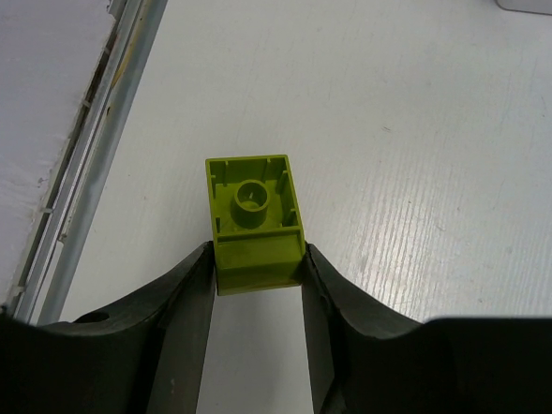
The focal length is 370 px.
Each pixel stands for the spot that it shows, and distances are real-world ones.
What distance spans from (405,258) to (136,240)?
0.200 m

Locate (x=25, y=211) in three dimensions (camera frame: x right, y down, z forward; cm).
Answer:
(-19.8, 0.3, 28.7)

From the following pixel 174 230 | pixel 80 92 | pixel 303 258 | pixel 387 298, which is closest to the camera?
pixel 303 258

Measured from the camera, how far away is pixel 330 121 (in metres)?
0.283

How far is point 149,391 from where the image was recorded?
6.6 cm

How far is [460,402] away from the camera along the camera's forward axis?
1.19 inches

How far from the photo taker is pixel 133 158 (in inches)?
11.48

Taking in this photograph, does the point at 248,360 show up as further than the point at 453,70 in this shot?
No

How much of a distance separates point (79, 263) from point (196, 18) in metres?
0.222

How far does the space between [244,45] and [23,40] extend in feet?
0.634

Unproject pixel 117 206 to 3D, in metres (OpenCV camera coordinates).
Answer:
(-0.124, 0.000, 0.286)

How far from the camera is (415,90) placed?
282mm

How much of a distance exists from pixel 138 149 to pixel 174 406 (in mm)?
245

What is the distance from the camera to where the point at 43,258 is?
28.8 cm

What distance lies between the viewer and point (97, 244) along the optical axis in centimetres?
28.2

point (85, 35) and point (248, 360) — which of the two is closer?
point (248, 360)

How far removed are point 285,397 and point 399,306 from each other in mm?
101

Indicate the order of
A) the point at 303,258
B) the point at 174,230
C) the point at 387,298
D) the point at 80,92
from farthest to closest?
1. the point at 80,92
2. the point at 174,230
3. the point at 387,298
4. the point at 303,258

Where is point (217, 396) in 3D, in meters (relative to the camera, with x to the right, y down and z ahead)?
(-0.041, 0.133, 0.254)

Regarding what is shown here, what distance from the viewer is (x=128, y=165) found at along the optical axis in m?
0.291

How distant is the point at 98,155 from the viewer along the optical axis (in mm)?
304

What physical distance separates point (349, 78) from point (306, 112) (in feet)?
0.142

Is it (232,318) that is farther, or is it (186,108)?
(186,108)
